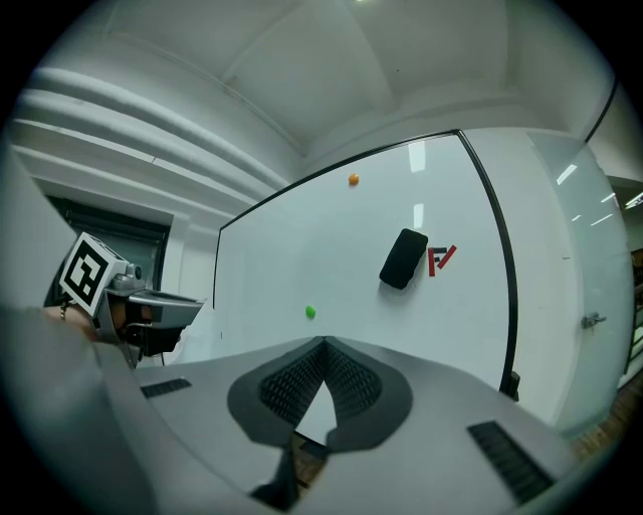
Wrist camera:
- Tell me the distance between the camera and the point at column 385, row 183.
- 34.3 centimetres
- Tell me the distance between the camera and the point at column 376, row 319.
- 30.5 centimetres
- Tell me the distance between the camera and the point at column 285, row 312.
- 44.3 centimetres
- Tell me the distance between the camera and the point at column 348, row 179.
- 40.4 centimetres
